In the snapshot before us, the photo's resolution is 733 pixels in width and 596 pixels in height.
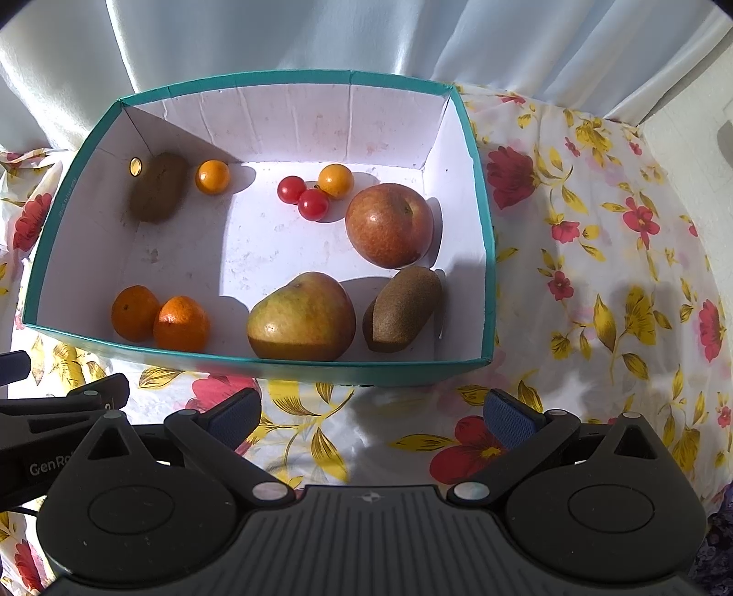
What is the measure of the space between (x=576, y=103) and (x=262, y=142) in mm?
441

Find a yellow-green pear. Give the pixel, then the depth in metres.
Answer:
(303, 317), 0.191 metres

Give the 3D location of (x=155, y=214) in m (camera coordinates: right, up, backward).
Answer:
(-0.194, 0.086, -0.257)

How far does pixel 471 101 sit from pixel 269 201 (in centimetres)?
27.2

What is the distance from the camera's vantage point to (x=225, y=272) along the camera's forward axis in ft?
0.870

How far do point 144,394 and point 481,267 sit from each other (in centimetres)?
26.7

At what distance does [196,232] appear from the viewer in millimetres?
274

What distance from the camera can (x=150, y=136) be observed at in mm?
243

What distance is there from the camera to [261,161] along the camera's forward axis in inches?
11.74

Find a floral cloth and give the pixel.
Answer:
(619,275)

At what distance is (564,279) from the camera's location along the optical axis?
0.290m

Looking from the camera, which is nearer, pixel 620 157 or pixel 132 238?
pixel 132 238

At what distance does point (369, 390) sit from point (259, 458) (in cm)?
9.8

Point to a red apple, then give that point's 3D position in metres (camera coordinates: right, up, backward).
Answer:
[390,225], at (0.014, 0.058, -0.233)

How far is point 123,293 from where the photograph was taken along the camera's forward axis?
0.727 ft

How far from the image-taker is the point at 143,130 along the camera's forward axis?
23.3 centimetres

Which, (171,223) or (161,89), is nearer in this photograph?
(161,89)

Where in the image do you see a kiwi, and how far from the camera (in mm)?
(403, 310), 221 mm

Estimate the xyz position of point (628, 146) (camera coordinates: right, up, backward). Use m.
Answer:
(0.405, 0.257, -0.377)

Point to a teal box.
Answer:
[275,367]

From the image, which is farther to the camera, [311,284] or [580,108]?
[580,108]

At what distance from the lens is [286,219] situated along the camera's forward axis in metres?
0.284
